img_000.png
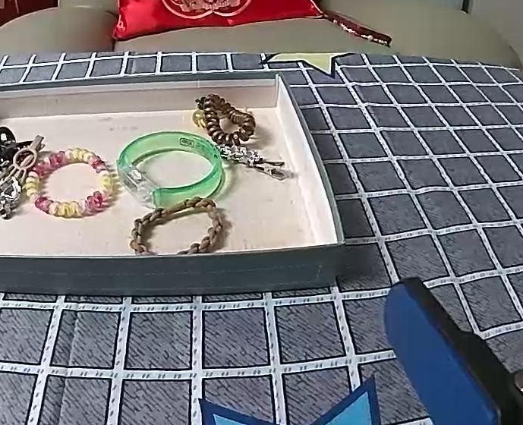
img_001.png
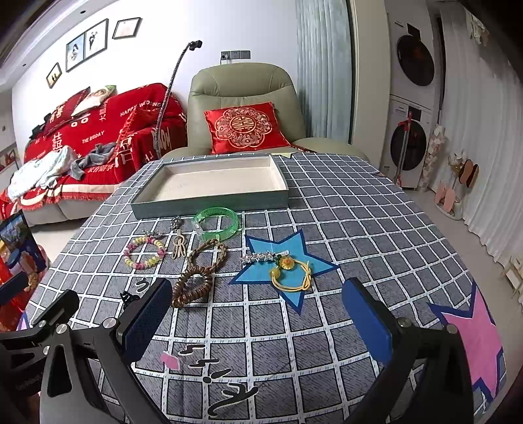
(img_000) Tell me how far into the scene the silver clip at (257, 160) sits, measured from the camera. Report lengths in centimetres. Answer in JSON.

{"answer_cm": 34.4}

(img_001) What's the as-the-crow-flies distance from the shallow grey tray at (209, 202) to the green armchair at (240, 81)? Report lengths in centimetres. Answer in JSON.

{"answer_cm": 117.9}

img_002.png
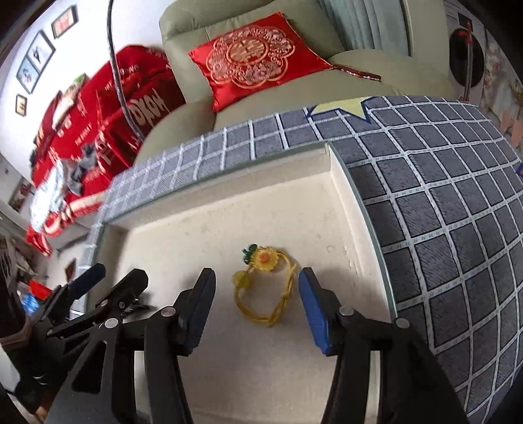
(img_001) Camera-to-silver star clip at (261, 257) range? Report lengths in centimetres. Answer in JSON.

{"answer_cm": 25.1}

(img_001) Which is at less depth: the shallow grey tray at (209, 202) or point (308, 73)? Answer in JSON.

{"answer": "shallow grey tray at (209, 202)"}

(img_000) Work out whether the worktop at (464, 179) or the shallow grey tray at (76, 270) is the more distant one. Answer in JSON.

{"answer": "worktop"}

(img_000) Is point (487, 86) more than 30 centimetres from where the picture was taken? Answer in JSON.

{"answer": true}

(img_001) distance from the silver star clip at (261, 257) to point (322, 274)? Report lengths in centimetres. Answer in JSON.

{"answer_cm": 7.9}

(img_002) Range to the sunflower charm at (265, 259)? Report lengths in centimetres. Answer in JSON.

{"answer_cm": 14.0}

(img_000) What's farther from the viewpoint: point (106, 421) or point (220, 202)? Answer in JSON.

{"answer": "point (220, 202)"}

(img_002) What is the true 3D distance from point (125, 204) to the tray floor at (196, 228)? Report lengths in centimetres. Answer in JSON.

{"answer_cm": 19.4}

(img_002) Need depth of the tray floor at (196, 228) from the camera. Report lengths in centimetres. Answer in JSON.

{"answer_cm": 19.2}

